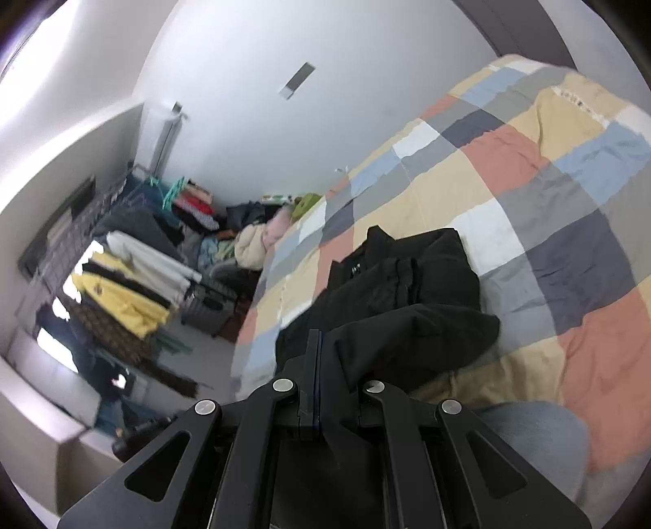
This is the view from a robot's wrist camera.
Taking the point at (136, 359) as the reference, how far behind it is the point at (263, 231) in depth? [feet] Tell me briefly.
Around 3.6 feet, I think.
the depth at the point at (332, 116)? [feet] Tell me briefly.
Somewhere near 5.3 feet.
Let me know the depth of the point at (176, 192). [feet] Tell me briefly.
The camera is 5.9 feet from the point at (176, 192).
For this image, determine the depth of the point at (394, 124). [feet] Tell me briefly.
5.3 feet from the camera.
